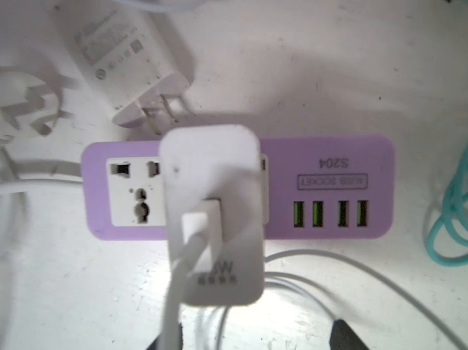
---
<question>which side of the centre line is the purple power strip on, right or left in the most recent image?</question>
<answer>right</answer>
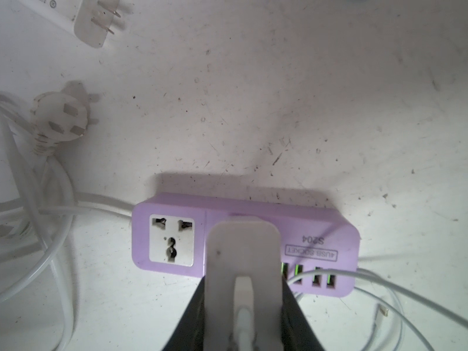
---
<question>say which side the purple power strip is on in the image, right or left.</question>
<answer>right</answer>
